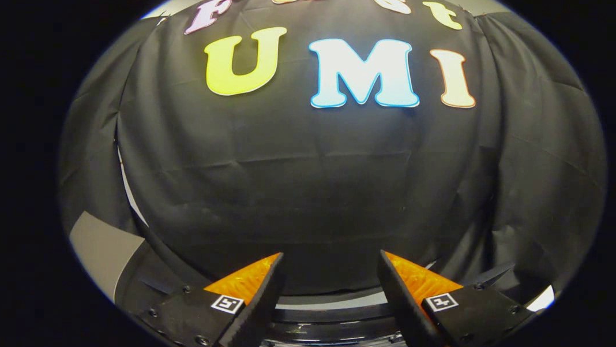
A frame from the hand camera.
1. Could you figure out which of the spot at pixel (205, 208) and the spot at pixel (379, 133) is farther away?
The spot at pixel (205, 208).
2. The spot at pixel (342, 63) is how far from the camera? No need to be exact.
51 centimeters.
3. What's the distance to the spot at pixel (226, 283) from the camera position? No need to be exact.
9 centimeters.
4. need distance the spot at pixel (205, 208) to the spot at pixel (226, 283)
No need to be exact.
70 centimeters.
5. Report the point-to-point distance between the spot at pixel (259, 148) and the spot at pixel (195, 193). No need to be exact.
34 centimeters.
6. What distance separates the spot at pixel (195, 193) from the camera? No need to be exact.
66 centimeters.
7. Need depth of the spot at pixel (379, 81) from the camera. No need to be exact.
51 centimeters.
